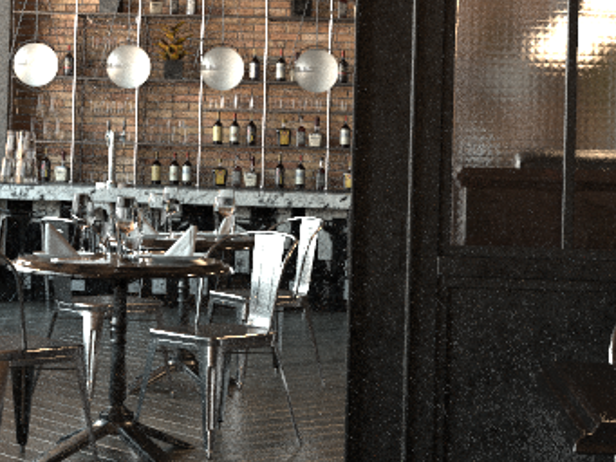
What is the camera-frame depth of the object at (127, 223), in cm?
601.4
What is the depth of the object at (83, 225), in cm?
630.5
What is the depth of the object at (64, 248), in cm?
611.5
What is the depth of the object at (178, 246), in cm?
625.1
